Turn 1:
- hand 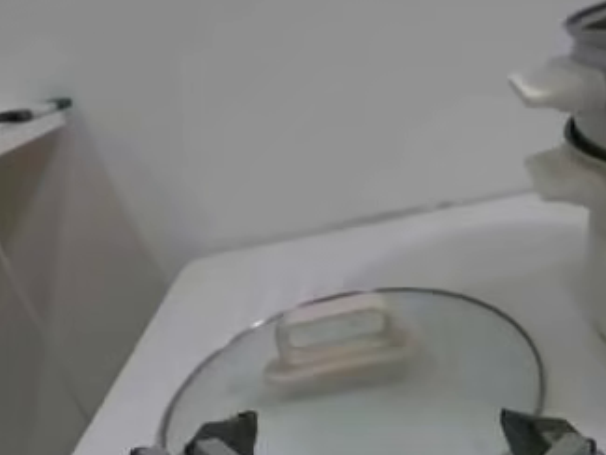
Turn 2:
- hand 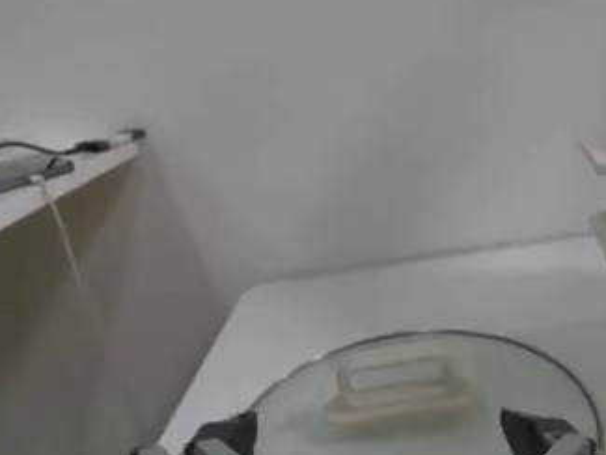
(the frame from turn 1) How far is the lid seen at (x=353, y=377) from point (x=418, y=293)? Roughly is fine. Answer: Looks like 13 cm.
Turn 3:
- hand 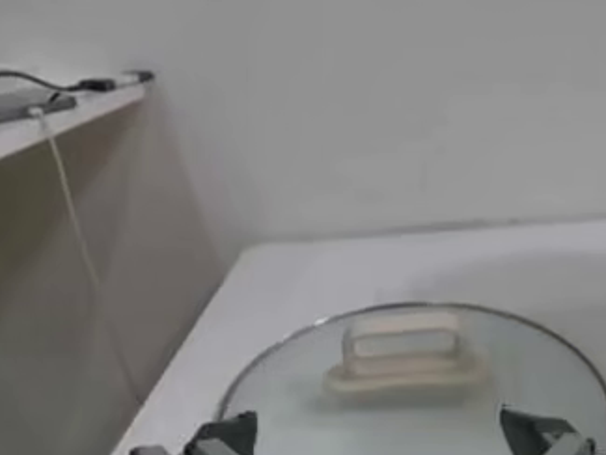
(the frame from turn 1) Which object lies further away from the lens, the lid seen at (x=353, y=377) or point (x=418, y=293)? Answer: Farther: point (x=418, y=293)
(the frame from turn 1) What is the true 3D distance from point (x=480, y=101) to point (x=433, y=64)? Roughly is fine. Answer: roughly 7 cm
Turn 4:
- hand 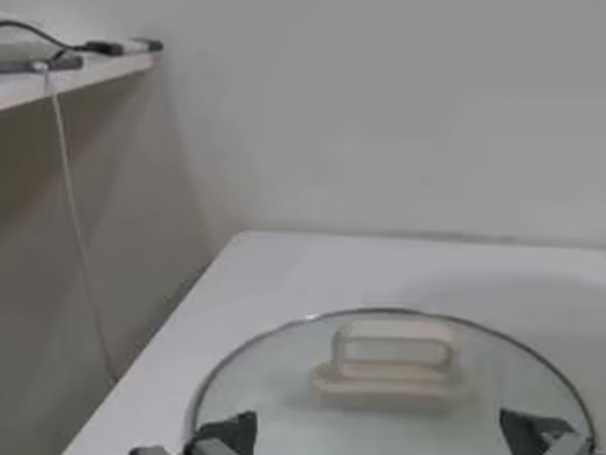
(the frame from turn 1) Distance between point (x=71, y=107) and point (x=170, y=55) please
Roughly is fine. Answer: About 14 cm.
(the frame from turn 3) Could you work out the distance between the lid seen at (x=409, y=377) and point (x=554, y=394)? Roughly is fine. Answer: Best guess: 11 cm.
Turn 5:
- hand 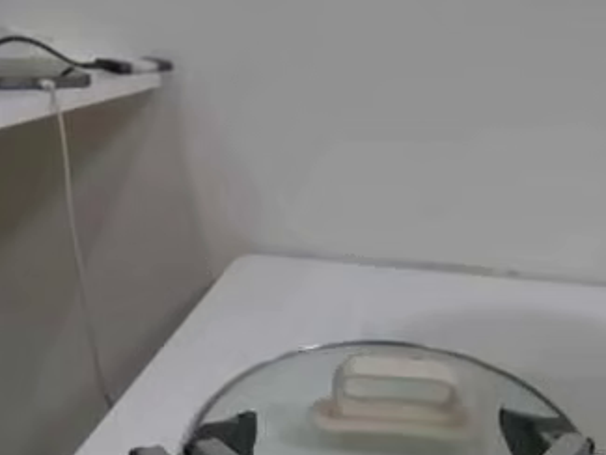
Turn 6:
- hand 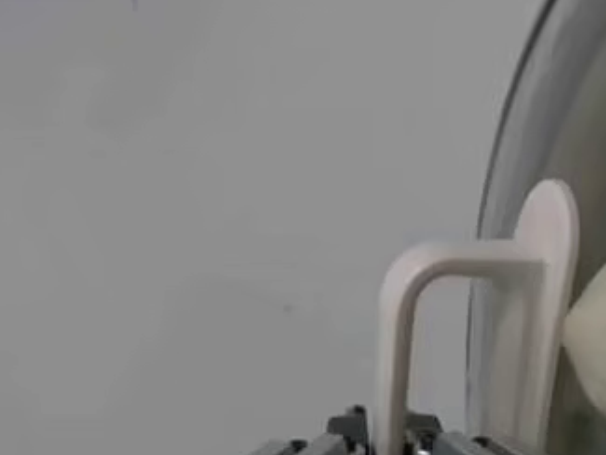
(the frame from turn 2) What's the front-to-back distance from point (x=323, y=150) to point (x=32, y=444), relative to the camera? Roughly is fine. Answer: Roughly 23 cm.
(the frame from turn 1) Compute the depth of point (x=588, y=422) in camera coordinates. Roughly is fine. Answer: I'd estimate 36 cm.
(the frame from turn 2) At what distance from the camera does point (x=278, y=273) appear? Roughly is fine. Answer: It's 81 cm away.
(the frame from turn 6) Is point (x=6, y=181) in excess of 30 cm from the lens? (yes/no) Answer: yes
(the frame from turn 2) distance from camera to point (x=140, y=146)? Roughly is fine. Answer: Depth: 79 cm.
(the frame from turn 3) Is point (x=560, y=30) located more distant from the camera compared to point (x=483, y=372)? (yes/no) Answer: yes
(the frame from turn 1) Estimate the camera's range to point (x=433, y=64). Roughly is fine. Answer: 70 cm, roughly.
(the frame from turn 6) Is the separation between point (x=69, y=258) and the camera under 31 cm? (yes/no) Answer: no
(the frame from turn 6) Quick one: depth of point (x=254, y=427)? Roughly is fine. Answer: The depth is 53 cm.
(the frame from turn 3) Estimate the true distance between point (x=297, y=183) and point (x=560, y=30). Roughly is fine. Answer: It's about 34 cm.
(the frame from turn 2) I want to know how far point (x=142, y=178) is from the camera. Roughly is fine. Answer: I'd say 80 cm.
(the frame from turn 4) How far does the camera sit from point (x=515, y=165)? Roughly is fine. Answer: I'd say 69 cm.
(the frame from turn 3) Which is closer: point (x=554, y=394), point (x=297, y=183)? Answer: Point (x=554, y=394) is in front.
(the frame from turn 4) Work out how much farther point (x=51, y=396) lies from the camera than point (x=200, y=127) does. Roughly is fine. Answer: 19 cm.
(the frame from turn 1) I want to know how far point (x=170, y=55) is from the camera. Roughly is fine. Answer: The camera is 72 cm from point (x=170, y=55).
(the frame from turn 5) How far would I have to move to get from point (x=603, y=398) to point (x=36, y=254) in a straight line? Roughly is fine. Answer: Looks like 71 cm.
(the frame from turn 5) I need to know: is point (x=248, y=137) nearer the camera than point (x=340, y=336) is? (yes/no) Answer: no
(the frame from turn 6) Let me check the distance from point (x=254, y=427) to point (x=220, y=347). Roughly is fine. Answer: Close to 8 cm.
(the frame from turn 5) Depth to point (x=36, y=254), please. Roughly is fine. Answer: Its depth is about 84 cm.
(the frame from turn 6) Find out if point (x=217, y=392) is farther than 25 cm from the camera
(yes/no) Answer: yes
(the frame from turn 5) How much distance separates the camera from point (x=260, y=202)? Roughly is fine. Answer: Roughly 75 cm from the viewpoint.
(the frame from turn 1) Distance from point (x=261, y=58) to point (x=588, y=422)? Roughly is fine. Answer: About 52 cm.
